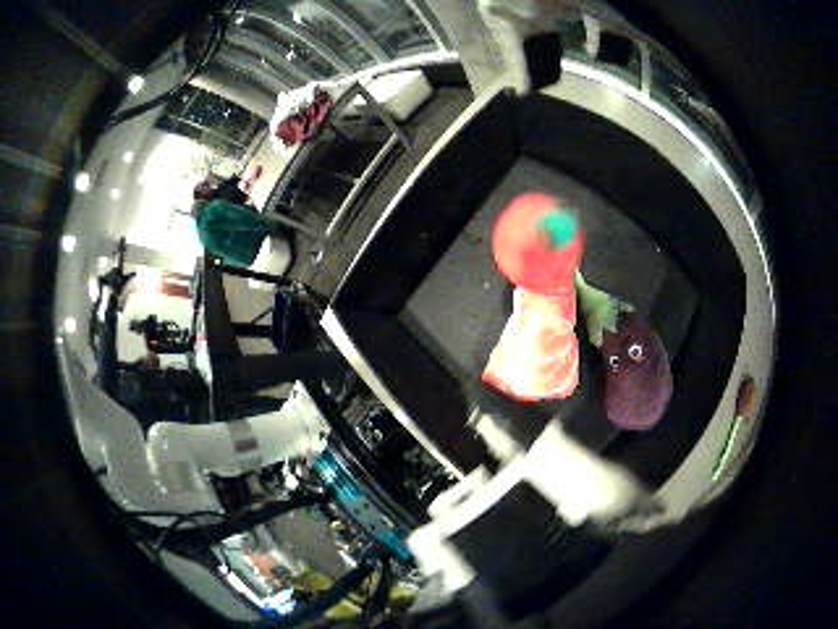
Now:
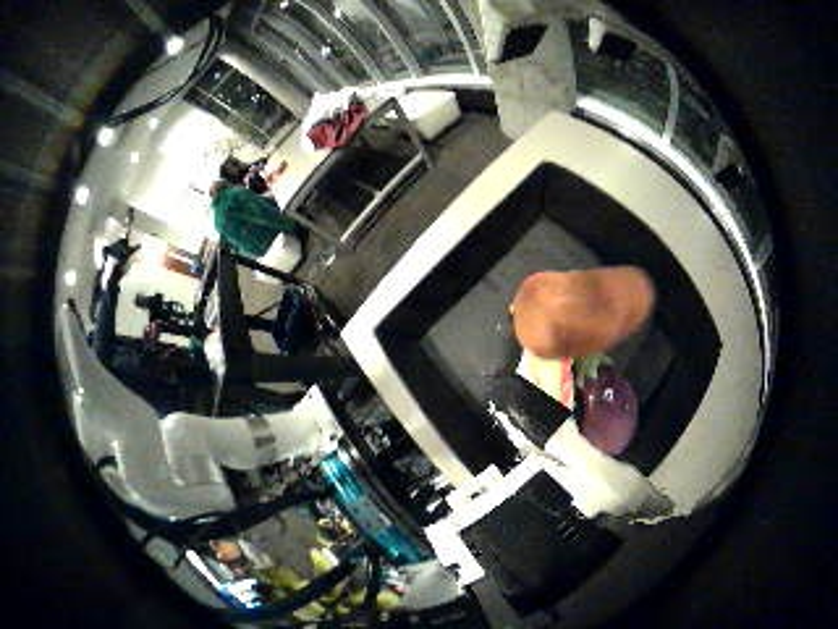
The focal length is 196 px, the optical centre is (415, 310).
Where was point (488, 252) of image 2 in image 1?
[460, 197]
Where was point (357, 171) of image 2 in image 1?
[335, 165]
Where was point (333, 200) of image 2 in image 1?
[315, 196]
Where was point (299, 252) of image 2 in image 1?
[288, 254]
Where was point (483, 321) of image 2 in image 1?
[468, 281]
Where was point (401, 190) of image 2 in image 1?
[382, 173]
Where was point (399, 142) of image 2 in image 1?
[372, 128]
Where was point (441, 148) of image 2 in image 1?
[415, 126]
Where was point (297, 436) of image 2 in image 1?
[283, 437]
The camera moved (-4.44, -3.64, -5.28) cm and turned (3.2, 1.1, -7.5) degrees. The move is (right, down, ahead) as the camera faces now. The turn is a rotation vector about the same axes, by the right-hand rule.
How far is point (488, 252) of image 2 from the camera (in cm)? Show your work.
Same point in image 1: (460, 197)
Lens distortion: too large to triangulate
Estimated depth ≈ 30.4 cm
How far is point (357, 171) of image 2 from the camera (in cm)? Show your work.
Same point in image 1: (335, 165)
Lens distortion: too large to triangulate
Estimated depth ≈ 170.1 cm
